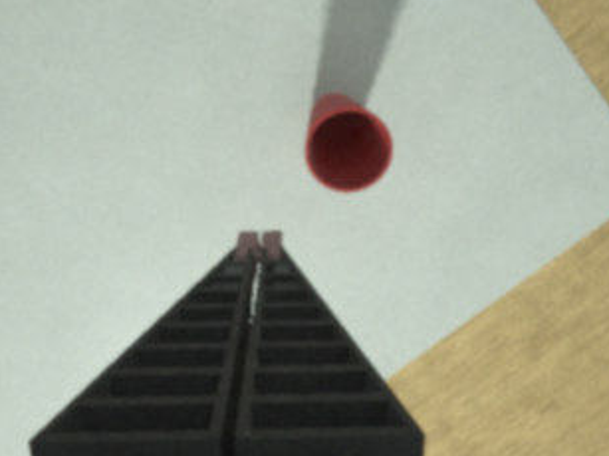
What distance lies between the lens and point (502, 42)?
53.3cm

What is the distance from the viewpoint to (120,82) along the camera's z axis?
0.53m

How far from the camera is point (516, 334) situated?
1.67 meters

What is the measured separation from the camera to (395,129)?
0.56m

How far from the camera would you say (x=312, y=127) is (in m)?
0.44

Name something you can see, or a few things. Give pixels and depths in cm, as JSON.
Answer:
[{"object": "cup", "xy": [346, 145], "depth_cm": 54.3}]
